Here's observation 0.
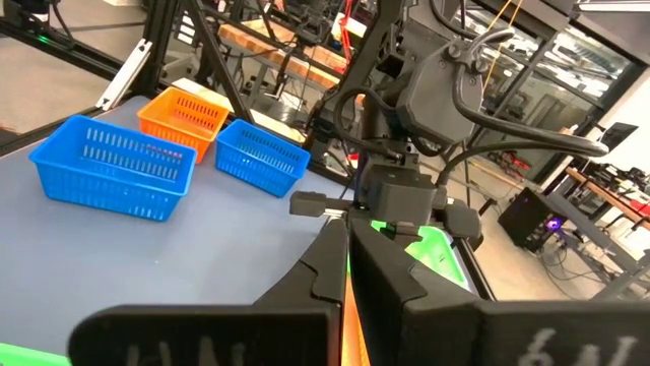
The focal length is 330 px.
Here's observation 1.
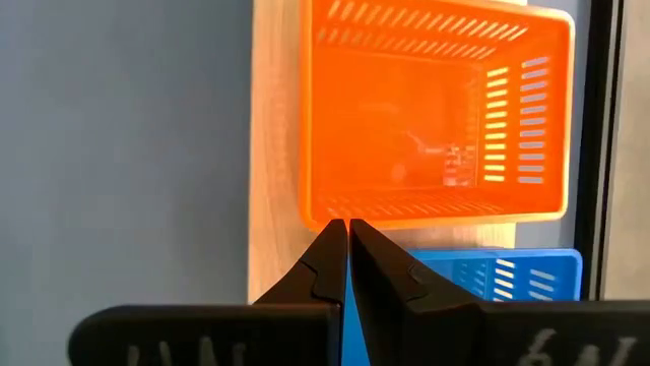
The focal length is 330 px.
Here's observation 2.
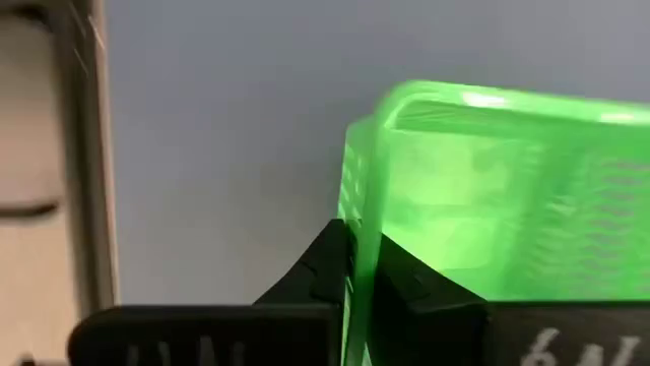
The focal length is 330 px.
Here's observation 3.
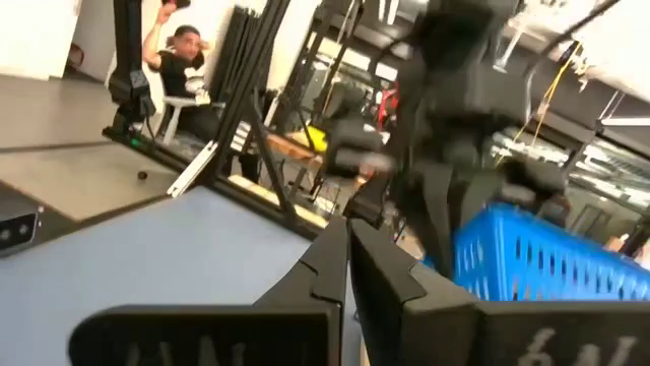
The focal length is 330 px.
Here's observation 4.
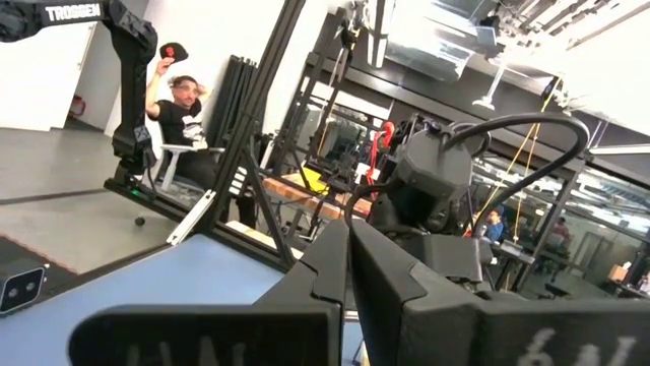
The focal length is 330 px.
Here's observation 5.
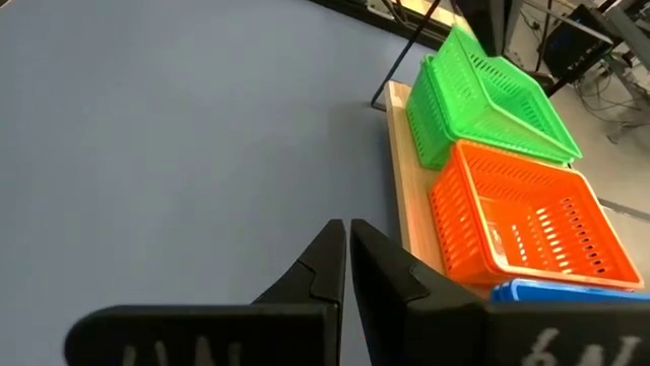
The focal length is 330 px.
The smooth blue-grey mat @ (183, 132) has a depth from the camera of 1.0 ft.
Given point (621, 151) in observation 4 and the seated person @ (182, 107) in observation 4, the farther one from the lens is point (621, 151) in observation 4.
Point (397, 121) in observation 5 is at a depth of 1.2 ft.
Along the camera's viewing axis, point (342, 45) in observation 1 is 0.7 ft out.
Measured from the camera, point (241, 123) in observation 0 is 2.0 ft away.
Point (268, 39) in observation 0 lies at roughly 4.5 ft from the camera.
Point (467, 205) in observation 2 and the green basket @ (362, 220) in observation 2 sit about 0.3 ft from each other.
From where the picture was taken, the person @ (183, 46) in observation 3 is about 9.1 ft away.
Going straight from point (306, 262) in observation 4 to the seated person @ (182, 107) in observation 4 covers 10.3 ft.
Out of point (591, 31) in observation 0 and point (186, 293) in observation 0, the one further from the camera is point (591, 31) in observation 0.
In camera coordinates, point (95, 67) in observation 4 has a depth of 12.8 ft.
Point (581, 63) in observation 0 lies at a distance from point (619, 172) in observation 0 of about 3.7 ft.
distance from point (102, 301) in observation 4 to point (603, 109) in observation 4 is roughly 15.1 ft
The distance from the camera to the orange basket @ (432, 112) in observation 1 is 0.8 ft.
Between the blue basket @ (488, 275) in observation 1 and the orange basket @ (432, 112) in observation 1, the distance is 0.4 ft.
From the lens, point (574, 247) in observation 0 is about 9.2 ft away.
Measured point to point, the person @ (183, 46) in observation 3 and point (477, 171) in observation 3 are 9.9 ft apart.
